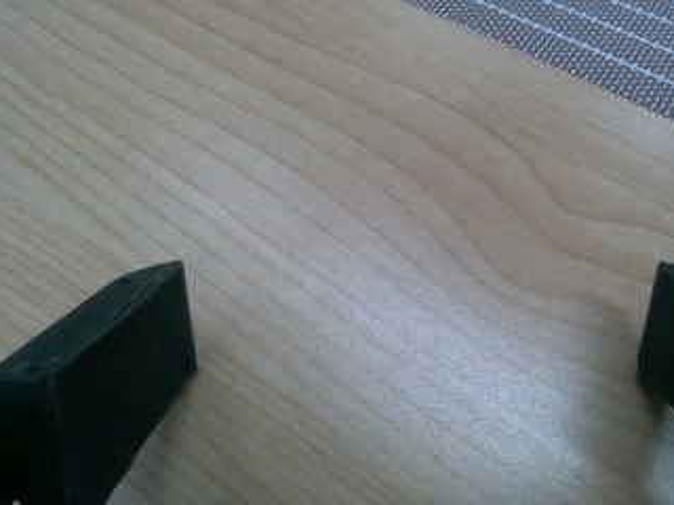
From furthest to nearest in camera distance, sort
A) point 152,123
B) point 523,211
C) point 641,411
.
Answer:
point 152,123 > point 523,211 > point 641,411

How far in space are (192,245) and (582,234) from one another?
0.093m

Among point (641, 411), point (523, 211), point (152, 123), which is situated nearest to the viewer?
point (641, 411)

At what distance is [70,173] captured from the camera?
12.4 centimetres

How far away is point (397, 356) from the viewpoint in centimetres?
9.6

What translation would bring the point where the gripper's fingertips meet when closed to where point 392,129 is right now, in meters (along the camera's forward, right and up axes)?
(0.012, -0.003, 0.040)

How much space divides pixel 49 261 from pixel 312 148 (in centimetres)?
6.9

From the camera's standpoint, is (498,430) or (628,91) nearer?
(498,430)

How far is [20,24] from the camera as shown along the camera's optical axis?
15.3 centimetres

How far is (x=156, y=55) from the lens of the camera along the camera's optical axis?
0.142 meters

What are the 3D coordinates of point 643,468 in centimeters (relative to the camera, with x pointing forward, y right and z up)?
(8.3, 5.9, -4.2)

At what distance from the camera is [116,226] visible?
0.116m

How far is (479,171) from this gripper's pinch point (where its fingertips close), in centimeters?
3.3

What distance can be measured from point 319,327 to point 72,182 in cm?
7.6

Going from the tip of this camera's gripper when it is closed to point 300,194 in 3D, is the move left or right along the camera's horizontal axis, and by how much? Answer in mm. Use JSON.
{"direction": "left", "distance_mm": 27}

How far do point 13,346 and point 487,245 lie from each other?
10.7 centimetres

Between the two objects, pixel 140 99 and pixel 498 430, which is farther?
pixel 140 99

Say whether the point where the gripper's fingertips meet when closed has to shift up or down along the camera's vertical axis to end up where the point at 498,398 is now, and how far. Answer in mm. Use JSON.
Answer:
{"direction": "down", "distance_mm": 24}

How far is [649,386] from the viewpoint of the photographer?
89 mm

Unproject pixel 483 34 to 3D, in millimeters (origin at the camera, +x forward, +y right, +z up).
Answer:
(137, 45, 67)

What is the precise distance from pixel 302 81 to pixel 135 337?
0.300 feet

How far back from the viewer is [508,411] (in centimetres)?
9.0

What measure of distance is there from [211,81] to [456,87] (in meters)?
0.071

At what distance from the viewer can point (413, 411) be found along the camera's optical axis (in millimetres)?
91

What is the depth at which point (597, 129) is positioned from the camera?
0.119 meters

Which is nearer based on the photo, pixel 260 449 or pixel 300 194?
pixel 260 449

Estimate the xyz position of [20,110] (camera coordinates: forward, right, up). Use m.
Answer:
(0.136, -0.089, 0.040)
